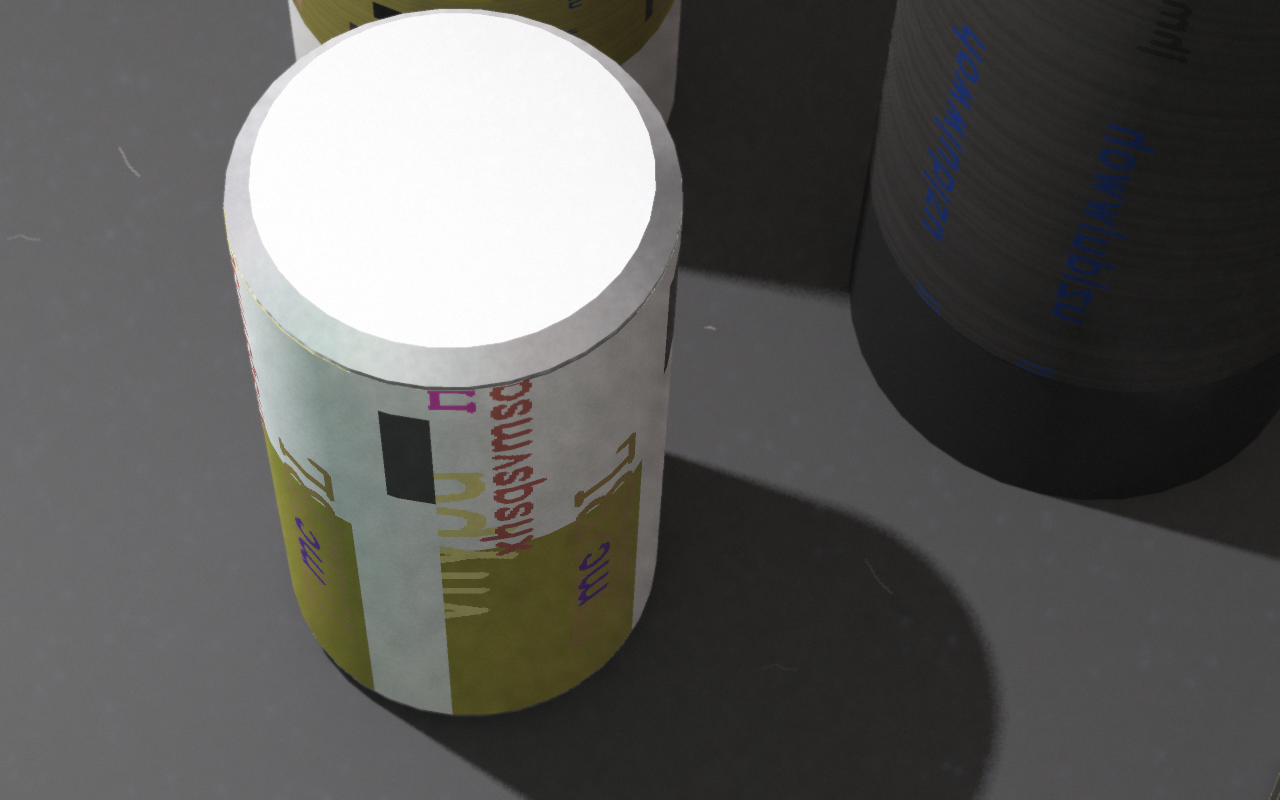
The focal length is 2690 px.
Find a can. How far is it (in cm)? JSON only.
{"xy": [461, 349], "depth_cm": 37.0}
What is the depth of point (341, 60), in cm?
39.4
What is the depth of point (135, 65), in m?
0.543
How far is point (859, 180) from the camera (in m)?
0.534
